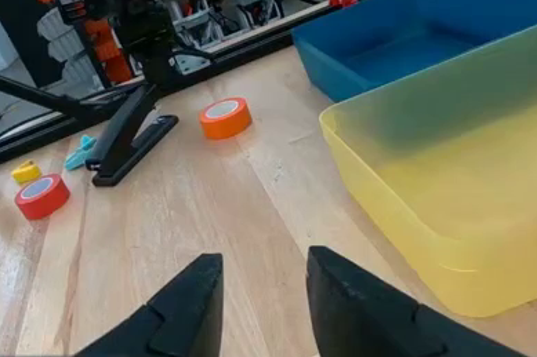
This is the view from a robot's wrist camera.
Prompt: Relative to where the hand is now, is the red tape roll near (x=44, y=193) left or right?
Response: Left.

Prompt: how far forward along the gripper's axis is the orange tape roll near (x=225, y=117) relative to the finger tips
Report lengths in m. Roughly is fine.
Response: ~0.37 meters.

Prompt: How far in front of the tool tip does the red tape roll near (x=44, y=193) sit along the gripper's axis, ignoring sideways offset (m)? Roughly is fine.
Response: ~0.34 meters.

